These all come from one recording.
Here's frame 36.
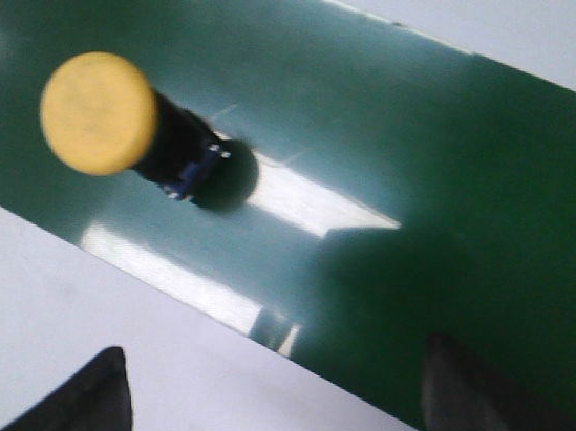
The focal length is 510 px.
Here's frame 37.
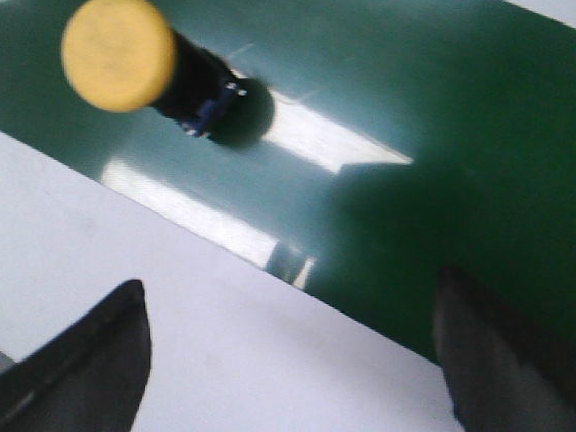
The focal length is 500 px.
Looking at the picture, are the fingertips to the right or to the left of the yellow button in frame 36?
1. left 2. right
2
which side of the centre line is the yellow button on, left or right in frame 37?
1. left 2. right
1
